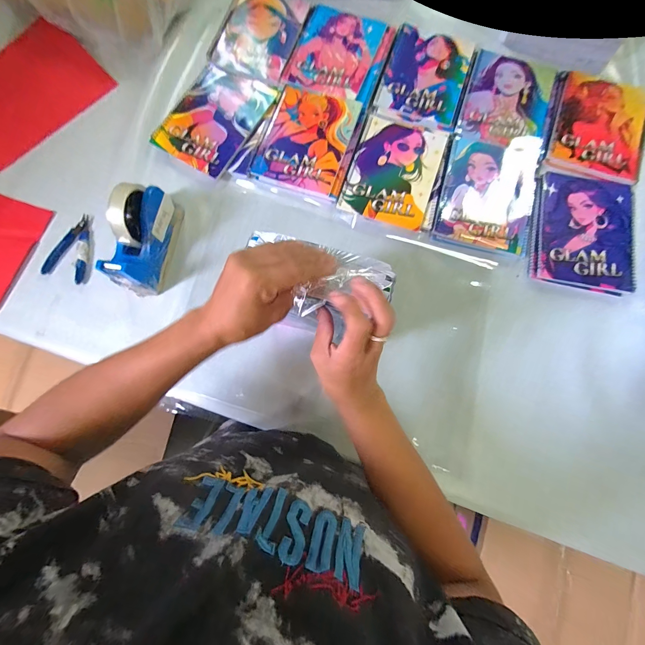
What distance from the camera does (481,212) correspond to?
520 millimetres

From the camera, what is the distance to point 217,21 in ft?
1.98

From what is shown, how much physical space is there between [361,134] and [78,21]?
56.0cm

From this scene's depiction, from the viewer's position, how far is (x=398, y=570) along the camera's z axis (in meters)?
0.22

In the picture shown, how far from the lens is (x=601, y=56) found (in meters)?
0.57

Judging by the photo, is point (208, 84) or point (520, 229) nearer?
point (520, 229)

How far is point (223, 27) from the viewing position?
1.953 ft

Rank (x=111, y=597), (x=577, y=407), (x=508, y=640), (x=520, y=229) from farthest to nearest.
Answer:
(x=520, y=229)
(x=577, y=407)
(x=508, y=640)
(x=111, y=597)

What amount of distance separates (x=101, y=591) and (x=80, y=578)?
0.043ft

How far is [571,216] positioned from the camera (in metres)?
0.51

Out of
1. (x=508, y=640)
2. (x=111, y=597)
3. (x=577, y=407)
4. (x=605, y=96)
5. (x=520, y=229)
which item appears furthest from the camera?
(x=605, y=96)

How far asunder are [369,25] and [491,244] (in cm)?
50.6

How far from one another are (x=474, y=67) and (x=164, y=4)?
59.6cm

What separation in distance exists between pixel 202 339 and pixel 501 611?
32.5 centimetres

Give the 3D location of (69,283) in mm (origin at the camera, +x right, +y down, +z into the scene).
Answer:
(-423, -65, 511)

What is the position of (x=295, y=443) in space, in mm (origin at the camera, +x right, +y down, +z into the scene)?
(-30, 133, 336)

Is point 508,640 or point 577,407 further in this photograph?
point 577,407

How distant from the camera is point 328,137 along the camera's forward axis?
21.62 inches

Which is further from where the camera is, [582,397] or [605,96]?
[605,96]

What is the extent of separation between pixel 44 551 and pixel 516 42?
953mm

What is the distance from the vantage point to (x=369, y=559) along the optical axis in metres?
0.21

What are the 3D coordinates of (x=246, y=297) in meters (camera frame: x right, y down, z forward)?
(-0.061, -0.020, 0.245)

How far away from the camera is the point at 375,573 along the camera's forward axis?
20.6 cm
